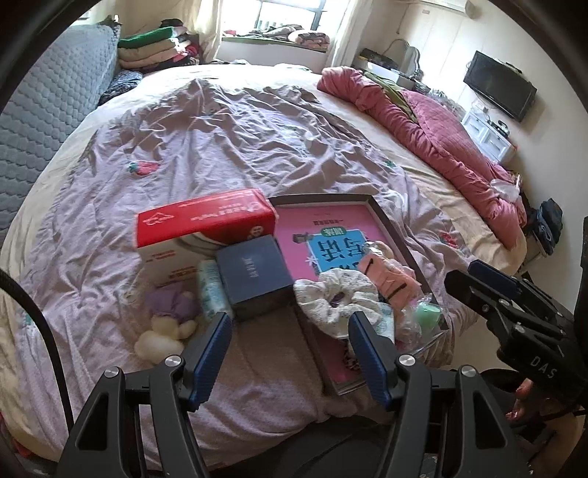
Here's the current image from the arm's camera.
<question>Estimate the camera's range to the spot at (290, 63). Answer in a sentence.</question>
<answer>The camera sees the spot at (290, 63) at a depth of 209.5 cm.</answer>
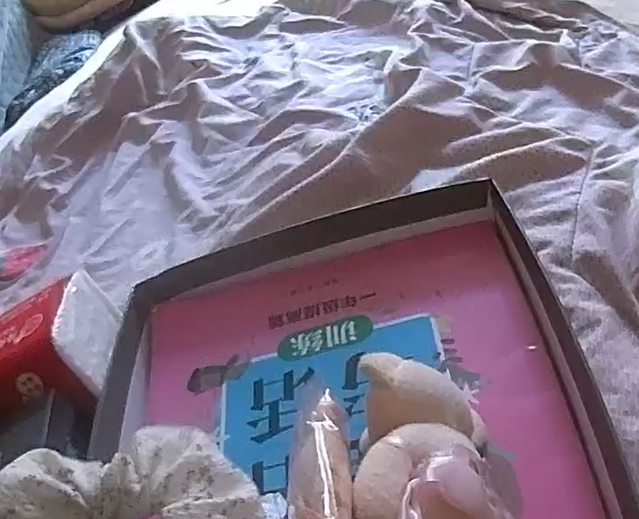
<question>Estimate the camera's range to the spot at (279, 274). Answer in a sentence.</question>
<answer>The camera sees the spot at (279, 274) at a depth of 33.7 cm.</answer>
